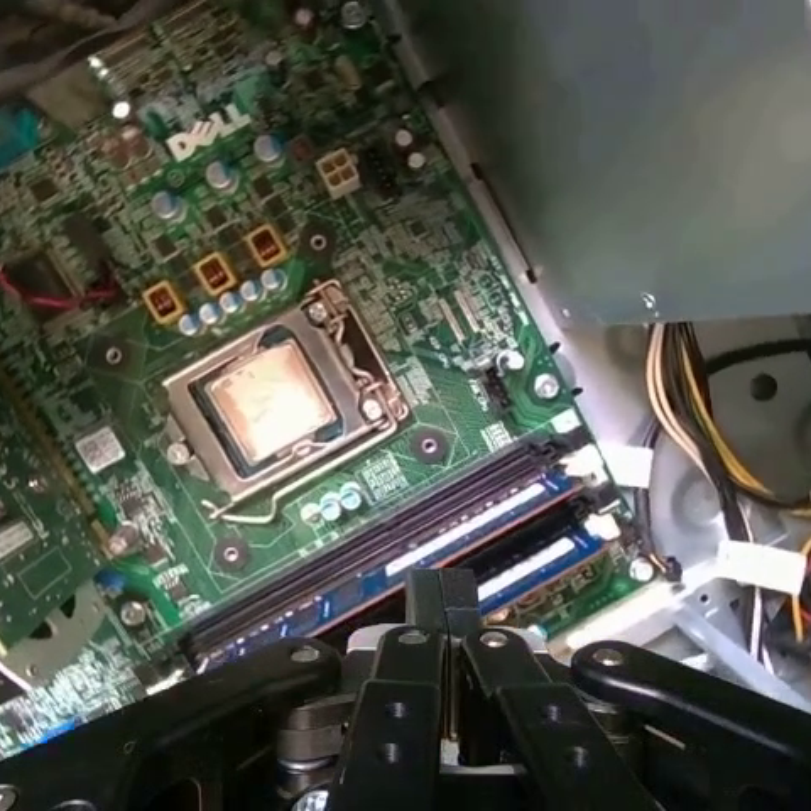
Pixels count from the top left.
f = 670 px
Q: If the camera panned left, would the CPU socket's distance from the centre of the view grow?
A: no
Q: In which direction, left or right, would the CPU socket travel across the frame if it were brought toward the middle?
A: right
